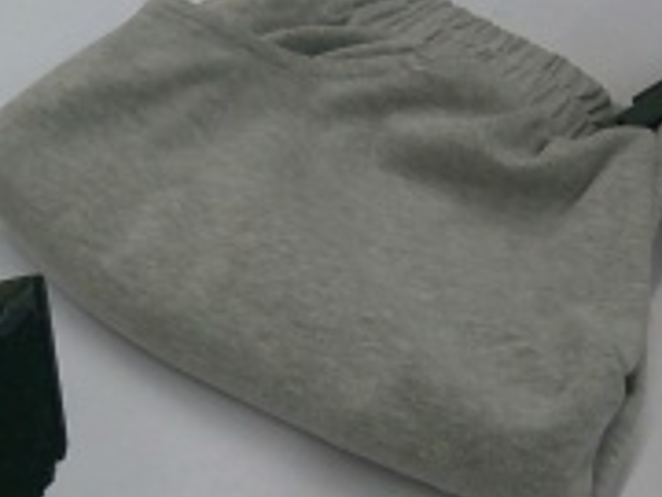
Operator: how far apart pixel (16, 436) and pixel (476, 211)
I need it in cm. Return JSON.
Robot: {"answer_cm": 20.4}
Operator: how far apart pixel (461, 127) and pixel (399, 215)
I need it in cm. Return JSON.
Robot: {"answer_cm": 3.6}
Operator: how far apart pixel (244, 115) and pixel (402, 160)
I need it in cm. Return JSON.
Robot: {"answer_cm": 5.6}
